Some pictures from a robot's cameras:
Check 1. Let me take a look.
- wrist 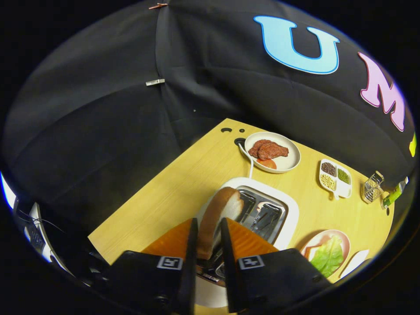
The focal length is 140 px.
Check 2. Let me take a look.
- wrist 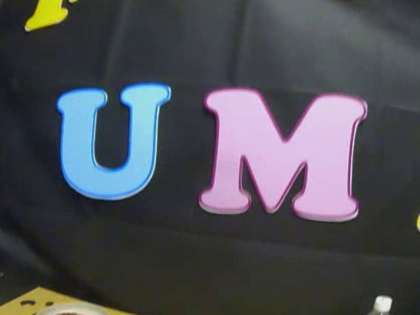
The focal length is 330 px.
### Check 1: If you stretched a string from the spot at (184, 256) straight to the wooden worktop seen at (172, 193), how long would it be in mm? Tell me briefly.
Roughly 302mm in a straight line.

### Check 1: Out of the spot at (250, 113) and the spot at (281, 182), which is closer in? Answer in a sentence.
The closer one is the spot at (281, 182).

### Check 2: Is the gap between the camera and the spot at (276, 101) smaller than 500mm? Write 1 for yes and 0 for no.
0

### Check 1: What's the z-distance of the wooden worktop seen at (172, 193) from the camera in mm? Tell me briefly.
358mm.

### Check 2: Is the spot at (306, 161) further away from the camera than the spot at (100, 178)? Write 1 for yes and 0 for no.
0

